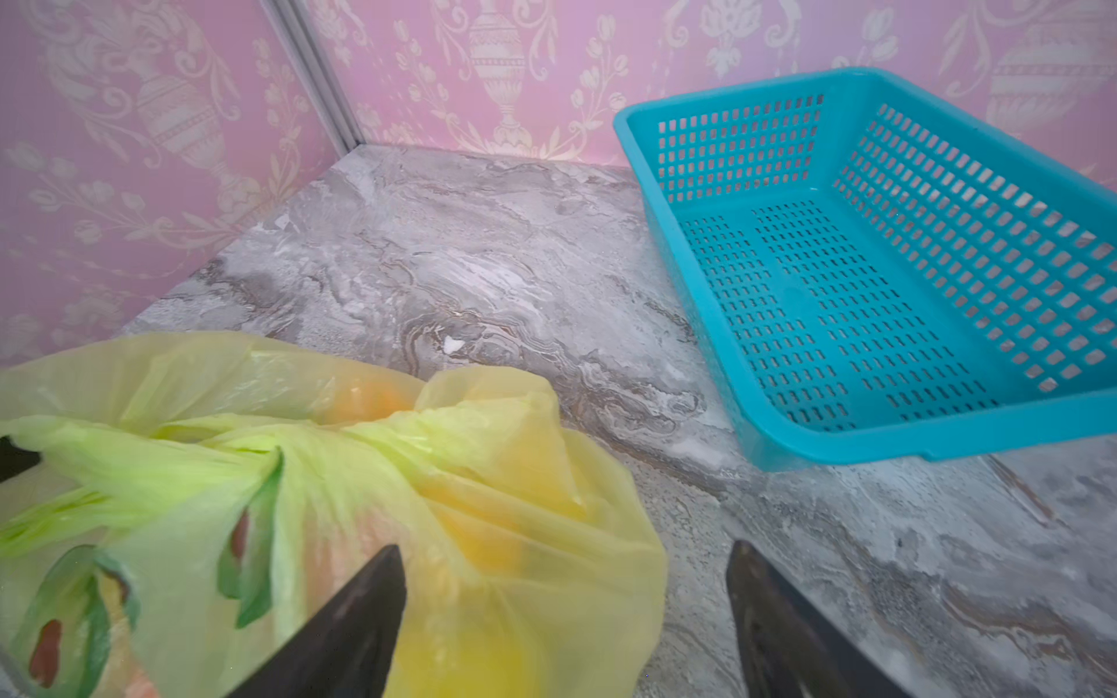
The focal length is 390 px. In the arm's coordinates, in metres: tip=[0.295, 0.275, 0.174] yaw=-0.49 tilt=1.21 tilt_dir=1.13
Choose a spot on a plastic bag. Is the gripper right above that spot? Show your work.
Plastic bag: pixel (242, 459)
Going straight down, the gripper lands at: (592, 650)
Offset right in the image ≈ -0.121 m
Offset up in the image ≈ 0.042 m
Image right, in the arm's axes = (cos(yaw), sin(yaw)) = (cos(-0.49), sin(-0.49)) = (0.882, -0.471)
Image up, in the arm's axes = (-sin(yaw), cos(yaw)) = (0.471, 0.882)
Move = offset right × image right + offset up × image up = -0.121 × (0.882, -0.471) + 0.042 × (0.471, 0.882) = (-0.087, 0.094) m
New position = tip + move = (0.295, 0.275) + (-0.087, 0.094) = (0.208, 0.369) m
Distance to move = √((-0.087)² + 0.094²) = 0.128 m
Lined up (within 0.02 m)? 0.128 ≥ 0.02, so no
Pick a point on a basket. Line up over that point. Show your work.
Basket: pixel (890, 257)
Going straight down, the gripper lands at: (592, 650)
Offset right in the image ≈ 0.287 m
Offset up in the image ≈ 0.263 m
Image right, in the arm's axes = (cos(yaw), sin(yaw)) = (cos(-0.49), sin(-0.49)) = (0.882, -0.471)
Image up, in the arm's axes = (-sin(yaw), cos(yaw)) = (0.471, 0.882)
Move = offset right × image right + offset up × image up = 0.287 × (0.882, -0.471) + 0.263 × (0.471, 0.882) = (0.377, 0.097) m
New position = tip + move = (0.295, 0.275) + (0.377, 0.097) = (0.672, 0.372) m
Distance to move = √(0.377² + 0.097²) = 0.389 m
Lined up to begin with (within 0.02 m)? 0.389 ≥ 0.02, so no
